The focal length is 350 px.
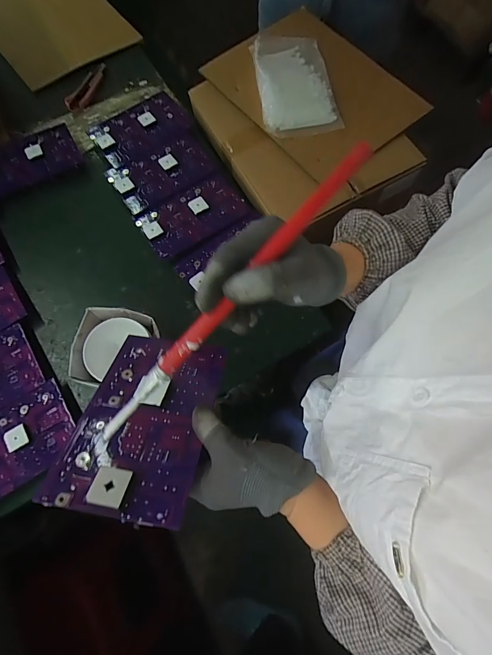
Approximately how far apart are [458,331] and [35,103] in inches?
37.49

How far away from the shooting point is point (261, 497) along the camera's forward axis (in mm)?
300

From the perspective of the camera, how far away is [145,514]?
0.284 metres

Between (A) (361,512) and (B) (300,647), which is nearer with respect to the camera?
(A) (361,512)

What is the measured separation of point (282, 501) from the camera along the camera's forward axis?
297 mm

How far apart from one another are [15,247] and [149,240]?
0.824 ft

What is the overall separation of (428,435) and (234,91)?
753mm

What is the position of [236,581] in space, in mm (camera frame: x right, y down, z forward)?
(-32, 824, 1126)

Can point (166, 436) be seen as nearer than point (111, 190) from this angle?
Yes

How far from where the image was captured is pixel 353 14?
773 mm

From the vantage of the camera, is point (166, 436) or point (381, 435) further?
point (166, 436)

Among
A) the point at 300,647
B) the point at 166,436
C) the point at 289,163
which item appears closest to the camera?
the point at 166,436

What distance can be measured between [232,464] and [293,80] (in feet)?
2.416

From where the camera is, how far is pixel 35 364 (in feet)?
1.871

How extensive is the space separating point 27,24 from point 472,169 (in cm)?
101.2

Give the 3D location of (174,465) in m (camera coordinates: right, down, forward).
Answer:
(-0.065, 0.125, 0.316)

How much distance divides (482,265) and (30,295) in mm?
690

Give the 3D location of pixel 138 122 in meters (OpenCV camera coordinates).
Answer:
(-0.221, -0.420, 0.712)

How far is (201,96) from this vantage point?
70.5cm

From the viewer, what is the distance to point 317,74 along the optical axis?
27.69 inches

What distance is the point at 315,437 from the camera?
0.415 meters

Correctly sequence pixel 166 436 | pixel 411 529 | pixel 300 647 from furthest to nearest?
pixel 300 647
pixel 166 436
pixel 411 529

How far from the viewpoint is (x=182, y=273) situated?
62.9 centimetres
